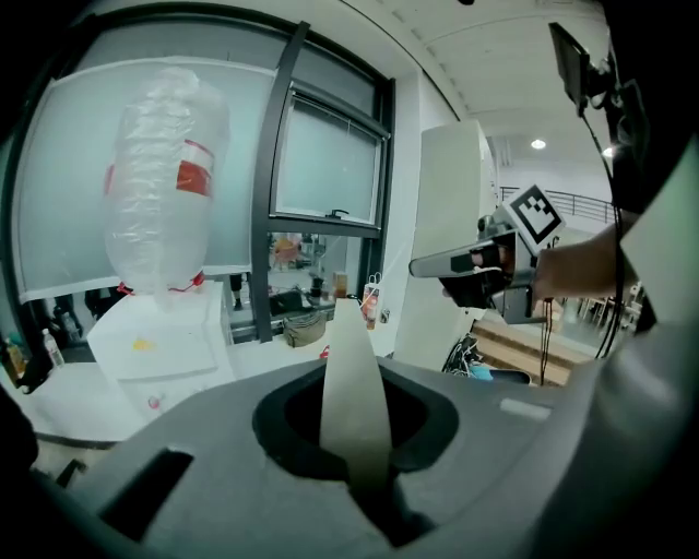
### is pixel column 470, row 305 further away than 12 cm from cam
yes

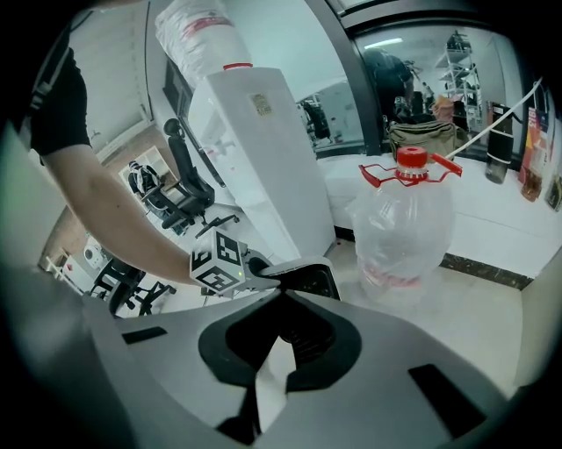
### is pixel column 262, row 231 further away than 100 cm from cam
no

